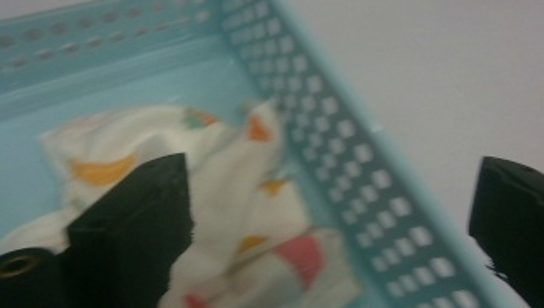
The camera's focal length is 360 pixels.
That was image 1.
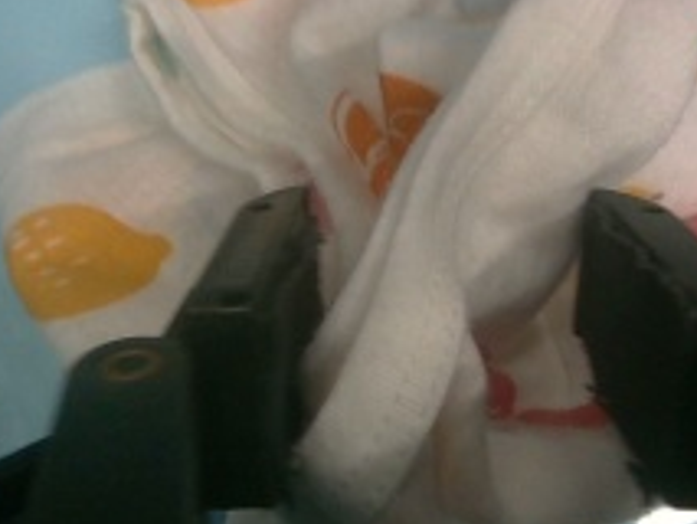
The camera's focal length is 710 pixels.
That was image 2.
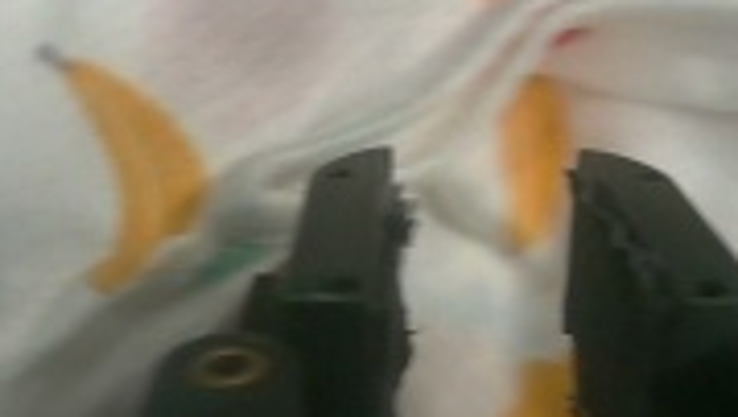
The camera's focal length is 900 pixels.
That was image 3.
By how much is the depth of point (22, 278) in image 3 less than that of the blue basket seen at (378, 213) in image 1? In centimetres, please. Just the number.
6.3
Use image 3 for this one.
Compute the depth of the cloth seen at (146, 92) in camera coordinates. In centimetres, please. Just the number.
13.3
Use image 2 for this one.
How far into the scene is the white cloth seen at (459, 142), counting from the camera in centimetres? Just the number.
8.6
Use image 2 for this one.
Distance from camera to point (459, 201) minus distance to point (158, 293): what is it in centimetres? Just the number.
-5.9
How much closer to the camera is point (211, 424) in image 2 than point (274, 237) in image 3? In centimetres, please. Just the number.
3.7
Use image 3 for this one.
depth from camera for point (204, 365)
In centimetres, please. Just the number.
7.5
